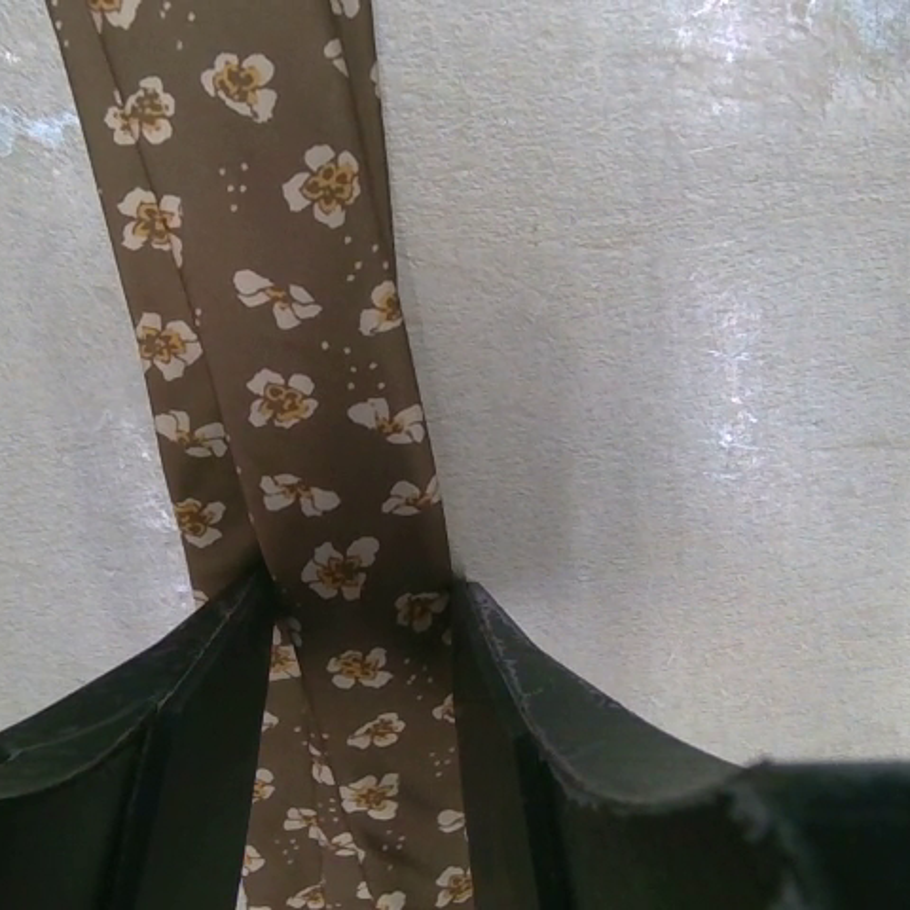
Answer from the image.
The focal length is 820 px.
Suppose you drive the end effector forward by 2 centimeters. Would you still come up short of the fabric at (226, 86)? yes
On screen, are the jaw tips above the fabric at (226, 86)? no
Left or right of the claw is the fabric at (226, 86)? left
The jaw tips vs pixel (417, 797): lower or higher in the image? higher
